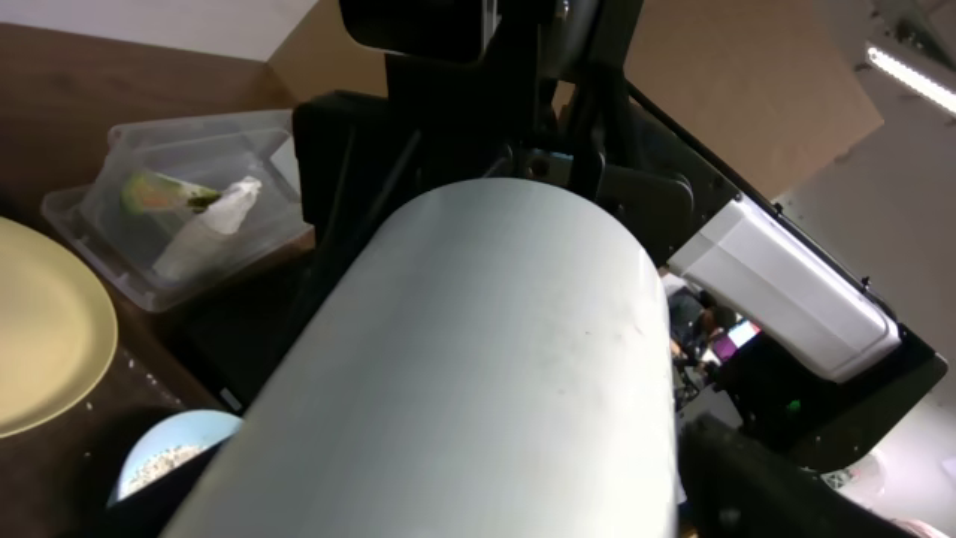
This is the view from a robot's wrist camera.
> Ignoring left-right and up-down, how far ahead of the fingers along the approach axis is the light blue bowl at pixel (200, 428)?
(a) 0.074 m
(b) 0.217 m
(c) 0.126 m
(d) 0.043 m
(b) 0.217 m
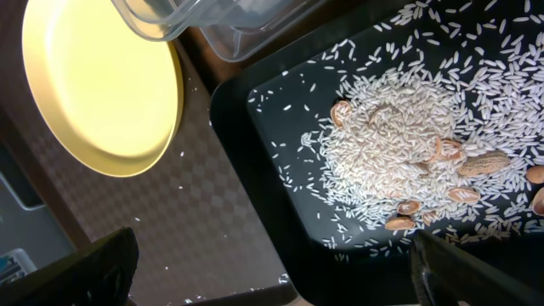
> Ignoring left-right and up-down, how far ahead of the fingers along the approach axis is the yellow plate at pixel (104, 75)?
(a) 0.643 m
(b) 0.359 m
(c) 0.201 m
(c) 0.201 m
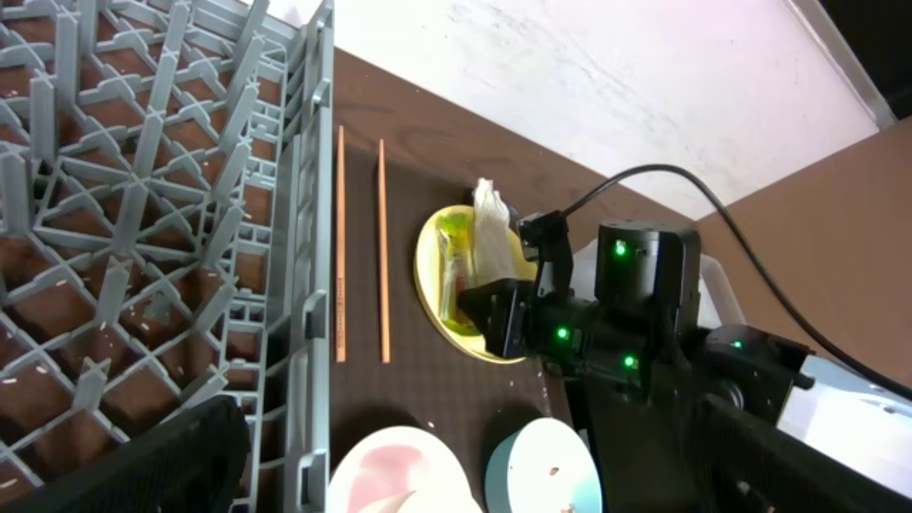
> Ignoring left-right and up-down, how far ahead of the fingers along the approach axis is the light blue bowl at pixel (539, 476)?
(a) 0.241 m
(b) 0.517 m
(a) 0.241 m
